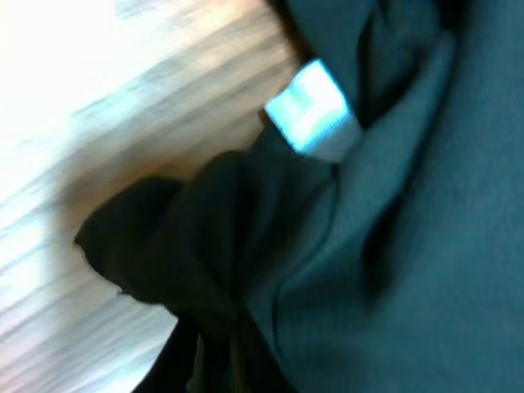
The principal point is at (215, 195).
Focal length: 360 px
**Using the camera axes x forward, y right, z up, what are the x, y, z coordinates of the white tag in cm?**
13.0, 3.5, 3.0

